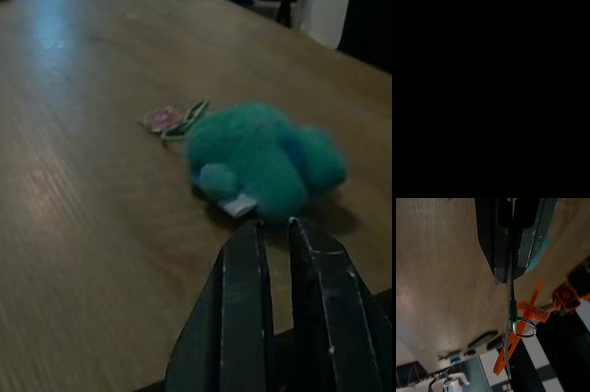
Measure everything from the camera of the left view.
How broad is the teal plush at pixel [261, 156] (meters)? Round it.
0.10 meters.
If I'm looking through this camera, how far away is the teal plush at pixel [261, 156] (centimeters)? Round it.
32 centimeters.
